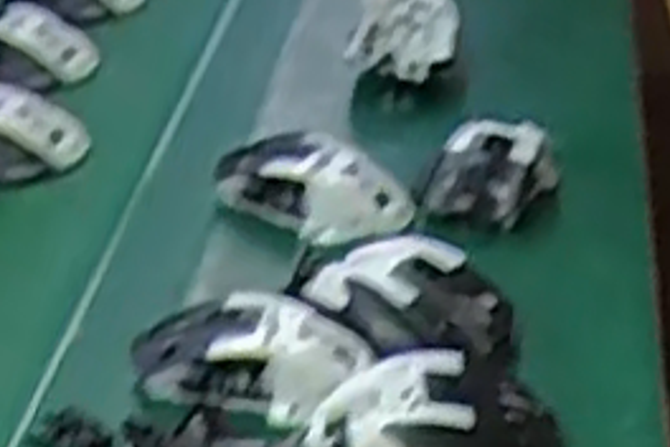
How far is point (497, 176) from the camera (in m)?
0.846
